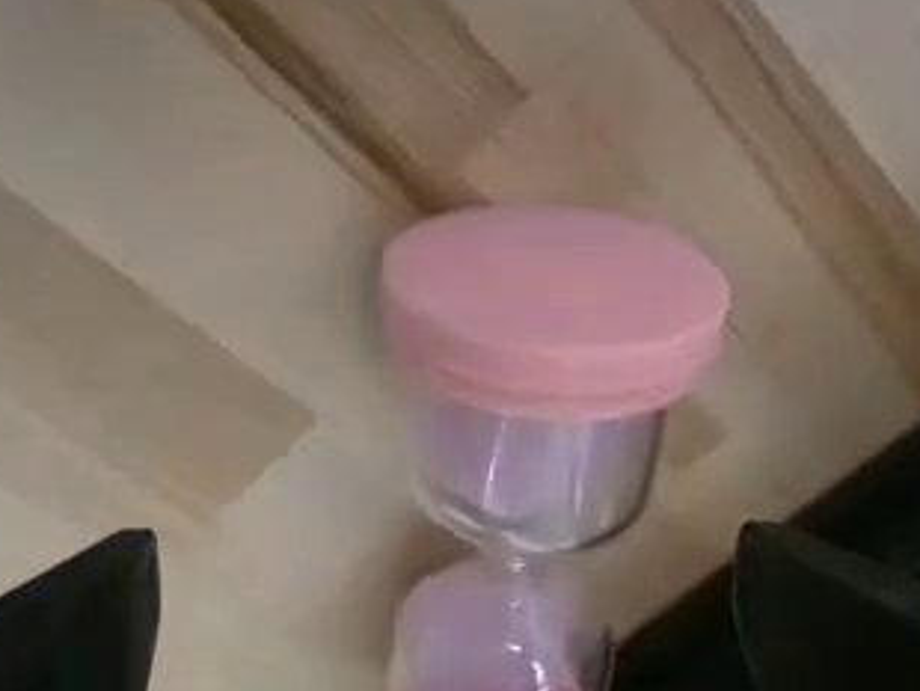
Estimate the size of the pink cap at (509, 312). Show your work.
True span: about 4.1 cm
Edges: (384, 312), (725, 312)
Span in pixels = 725 - 384 = 341 px
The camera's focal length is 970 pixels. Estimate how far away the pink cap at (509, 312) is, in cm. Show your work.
Distance = focal length * true span / span in pixels = 970 * 4.1 / 341 = 11.7 cm
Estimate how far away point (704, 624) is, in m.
0.18
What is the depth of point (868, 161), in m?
0.14
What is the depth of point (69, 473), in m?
0.16
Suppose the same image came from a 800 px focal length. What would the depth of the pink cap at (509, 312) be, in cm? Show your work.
Distance = focal length * true span / span in pixels = 800 * 4.1 / 341 = 9.6 cm
